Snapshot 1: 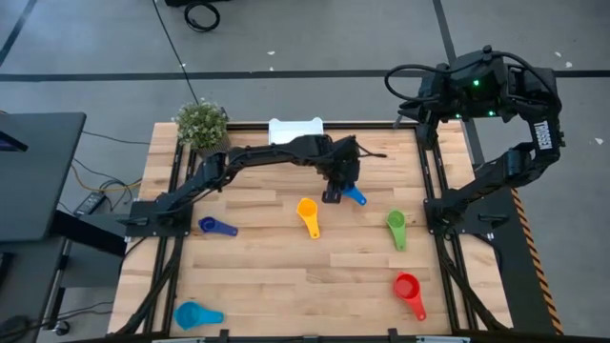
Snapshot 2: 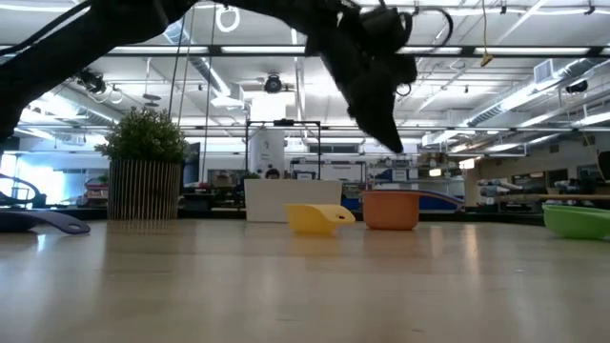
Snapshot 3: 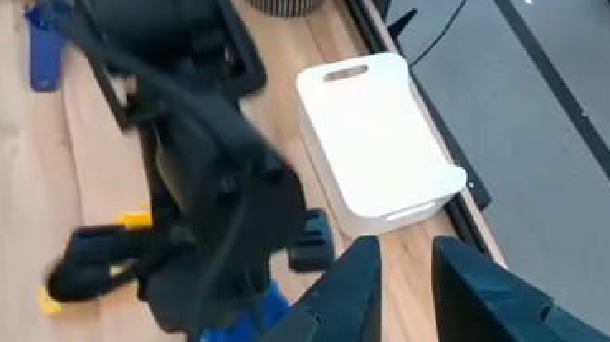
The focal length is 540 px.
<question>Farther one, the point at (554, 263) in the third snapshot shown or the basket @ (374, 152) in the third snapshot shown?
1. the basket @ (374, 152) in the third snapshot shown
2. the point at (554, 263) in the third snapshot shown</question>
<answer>2</answer>
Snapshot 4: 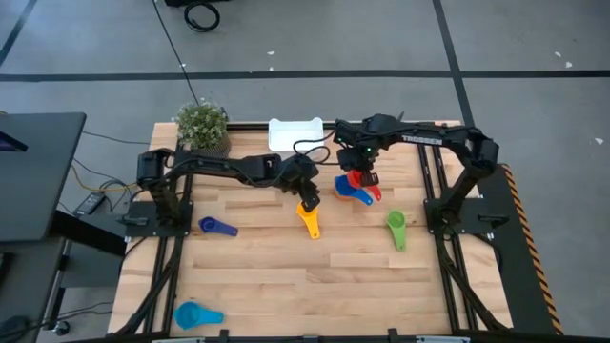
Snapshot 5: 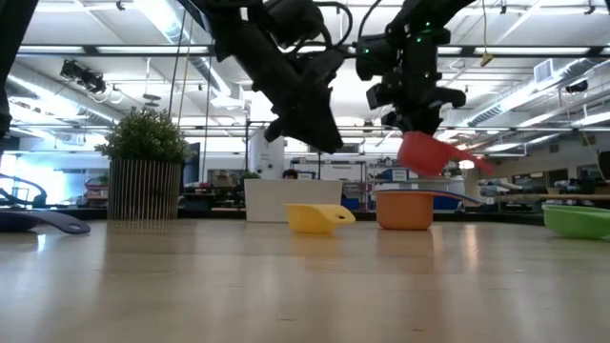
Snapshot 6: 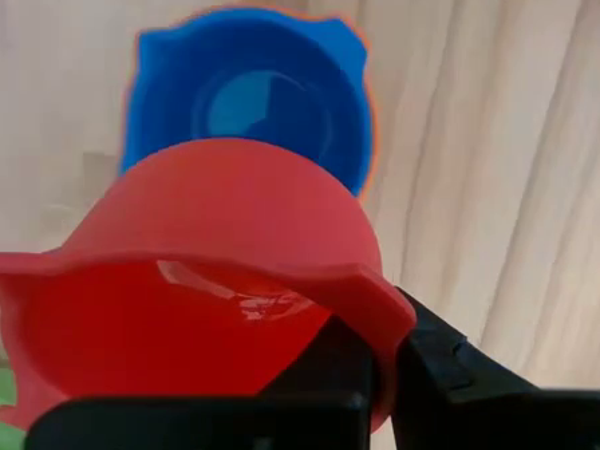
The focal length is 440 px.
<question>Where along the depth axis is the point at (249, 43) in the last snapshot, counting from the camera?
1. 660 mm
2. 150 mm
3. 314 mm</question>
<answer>2</answer>
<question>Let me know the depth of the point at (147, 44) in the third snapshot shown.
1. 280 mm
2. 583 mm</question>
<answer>1</answer>
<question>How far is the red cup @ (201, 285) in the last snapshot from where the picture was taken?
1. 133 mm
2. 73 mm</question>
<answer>1</answer>
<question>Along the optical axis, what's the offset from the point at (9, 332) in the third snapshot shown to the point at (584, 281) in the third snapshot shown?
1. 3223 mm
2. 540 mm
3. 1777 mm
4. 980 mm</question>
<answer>4</answer>
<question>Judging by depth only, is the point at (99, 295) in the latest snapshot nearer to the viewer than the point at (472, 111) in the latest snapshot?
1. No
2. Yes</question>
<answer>2</answer>
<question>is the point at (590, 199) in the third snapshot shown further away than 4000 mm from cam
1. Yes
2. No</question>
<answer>2</answer>
